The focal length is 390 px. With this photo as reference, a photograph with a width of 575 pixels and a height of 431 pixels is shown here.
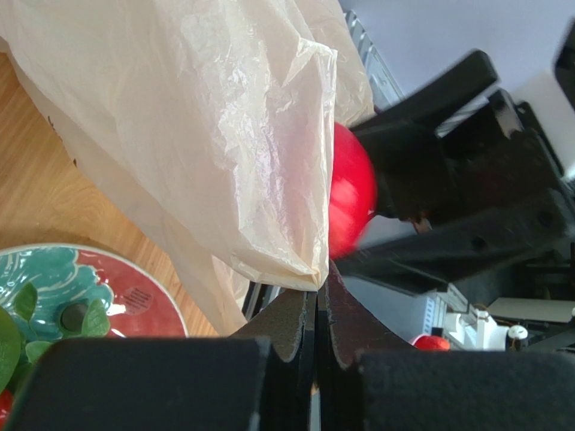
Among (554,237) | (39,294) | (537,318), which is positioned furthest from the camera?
(537,318)

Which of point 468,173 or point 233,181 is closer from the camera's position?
point 233,181

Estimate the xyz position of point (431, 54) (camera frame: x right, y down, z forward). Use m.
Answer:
(0.256, -0.286, 0.671)

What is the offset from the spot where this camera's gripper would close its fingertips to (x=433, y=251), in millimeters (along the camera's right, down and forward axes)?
(61, -2, 39)

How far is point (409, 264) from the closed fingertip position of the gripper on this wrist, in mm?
74

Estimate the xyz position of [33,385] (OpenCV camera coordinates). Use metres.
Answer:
(-0.021, 0.014, 0.034)

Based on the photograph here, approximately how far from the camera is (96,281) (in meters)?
0.30

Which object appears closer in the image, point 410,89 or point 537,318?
point 410,89

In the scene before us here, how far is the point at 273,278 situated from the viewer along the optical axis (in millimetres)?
115

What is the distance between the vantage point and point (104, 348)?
35 millimetres

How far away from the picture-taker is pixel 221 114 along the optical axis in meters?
0.12

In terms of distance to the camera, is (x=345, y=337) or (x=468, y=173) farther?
(x=468, y=173)

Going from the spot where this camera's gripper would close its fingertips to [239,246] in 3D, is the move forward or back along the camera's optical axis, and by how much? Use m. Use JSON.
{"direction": "back", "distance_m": 0.035}

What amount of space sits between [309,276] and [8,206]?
259 mm

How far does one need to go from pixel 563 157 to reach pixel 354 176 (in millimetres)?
104

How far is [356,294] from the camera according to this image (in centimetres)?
59.7

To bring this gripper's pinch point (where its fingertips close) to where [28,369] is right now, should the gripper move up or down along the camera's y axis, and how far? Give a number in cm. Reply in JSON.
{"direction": "down", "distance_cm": 6.8}

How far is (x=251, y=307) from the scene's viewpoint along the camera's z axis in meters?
0.45

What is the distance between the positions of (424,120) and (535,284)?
5270mm

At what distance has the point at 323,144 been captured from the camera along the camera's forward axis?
12.1 cm

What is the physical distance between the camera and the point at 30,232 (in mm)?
288

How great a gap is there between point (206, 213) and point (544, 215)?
15.1 cm

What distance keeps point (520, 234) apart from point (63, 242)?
0.30m

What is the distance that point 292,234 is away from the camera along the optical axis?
0.11 metres

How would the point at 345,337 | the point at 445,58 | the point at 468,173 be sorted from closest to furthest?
the point at 345,337, the point at 468,173, the point at 445,58

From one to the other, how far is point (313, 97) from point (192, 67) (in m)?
0.04

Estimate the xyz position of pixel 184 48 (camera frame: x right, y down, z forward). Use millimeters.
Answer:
(-30, -48, 115)
